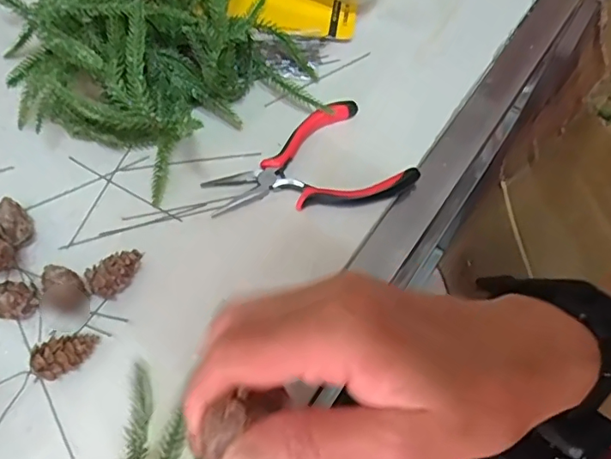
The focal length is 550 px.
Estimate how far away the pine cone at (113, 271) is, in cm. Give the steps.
Edge pixels: (88, 288), (142, 255)
True size across the view ≈ 4.0 cm
Apparent size = √((142 - 88)² + (288 - 255)²) = 63 px
Distance from the camera = focal length · true size / apparent size = 550 · 4.0 / 63 = 34.9 cm
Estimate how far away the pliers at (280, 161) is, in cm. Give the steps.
Edge pixels: (213, 214), (420, 172)
True size across the view ≈ 14.6 cm
Apparent size = √((420 - 213)² + (214 - 172)²) = 211 px
Distance from the camera = focal length · true size / apparent size = 550 · 14.6 / 211 = 38.1 cm
